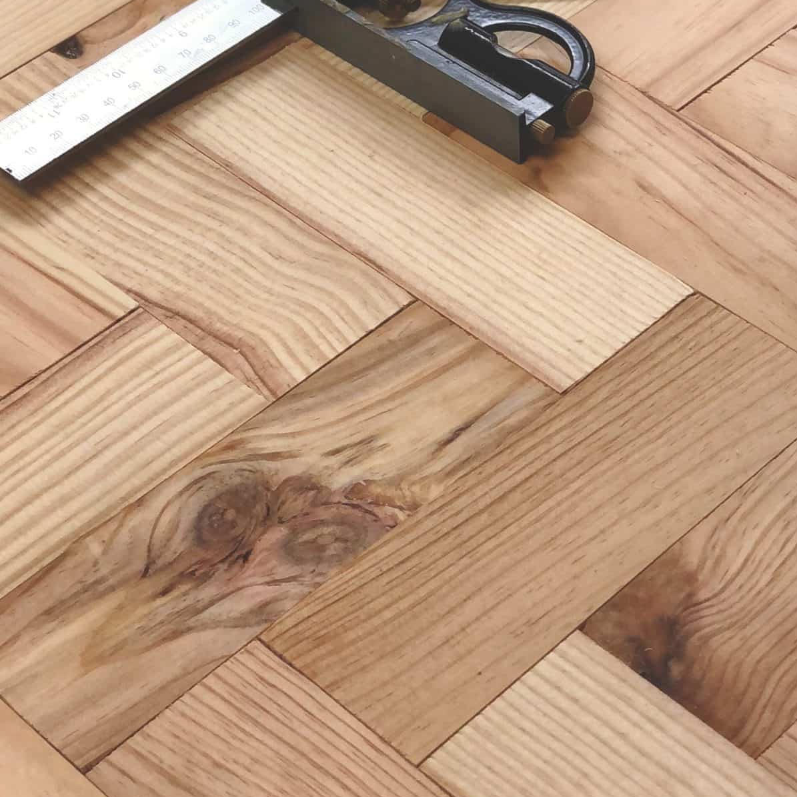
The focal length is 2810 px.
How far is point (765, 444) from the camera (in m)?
0.795
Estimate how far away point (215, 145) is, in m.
0.886
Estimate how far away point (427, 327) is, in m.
0.830
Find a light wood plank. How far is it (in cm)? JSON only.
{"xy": [246, 531], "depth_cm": 78.5}
